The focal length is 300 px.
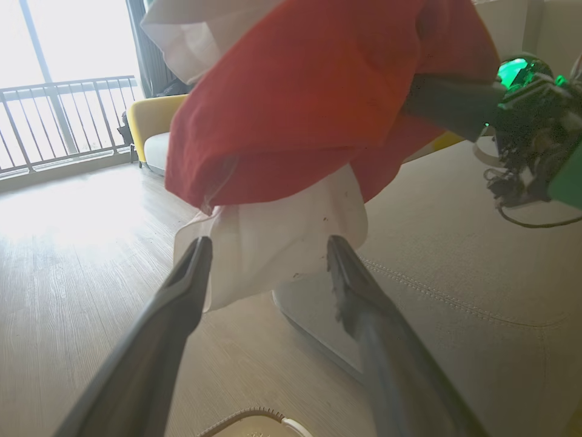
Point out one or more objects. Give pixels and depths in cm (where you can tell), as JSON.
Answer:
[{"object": "seat", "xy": [467, 272], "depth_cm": 43.2}, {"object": "hanging garment", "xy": [316, 91]}]

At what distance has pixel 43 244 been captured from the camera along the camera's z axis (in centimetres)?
144.3

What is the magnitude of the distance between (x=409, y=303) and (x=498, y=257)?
14.5 centimetres

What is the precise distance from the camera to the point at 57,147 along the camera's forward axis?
2874mm

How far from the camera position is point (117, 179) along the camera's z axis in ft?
8.035

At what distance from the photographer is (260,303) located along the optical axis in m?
0.943

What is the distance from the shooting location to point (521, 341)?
366 millimetres

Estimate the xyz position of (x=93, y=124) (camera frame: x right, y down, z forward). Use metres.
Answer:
(-2.115, -1.012, 3.051)

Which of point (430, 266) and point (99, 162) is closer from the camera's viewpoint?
point (430, 266)

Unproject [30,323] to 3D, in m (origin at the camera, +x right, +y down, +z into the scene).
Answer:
(-0.848, 0.345, 0.919)

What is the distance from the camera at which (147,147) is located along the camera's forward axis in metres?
2.426

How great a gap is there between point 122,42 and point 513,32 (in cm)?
348.3

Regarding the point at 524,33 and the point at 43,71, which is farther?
the point at 43,71

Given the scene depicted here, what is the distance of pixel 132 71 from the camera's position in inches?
125.18

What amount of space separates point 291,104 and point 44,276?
149.8cm

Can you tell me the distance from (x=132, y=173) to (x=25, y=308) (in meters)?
1.835

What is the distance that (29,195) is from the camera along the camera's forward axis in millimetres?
2312

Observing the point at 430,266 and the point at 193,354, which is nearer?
the point at 430,266
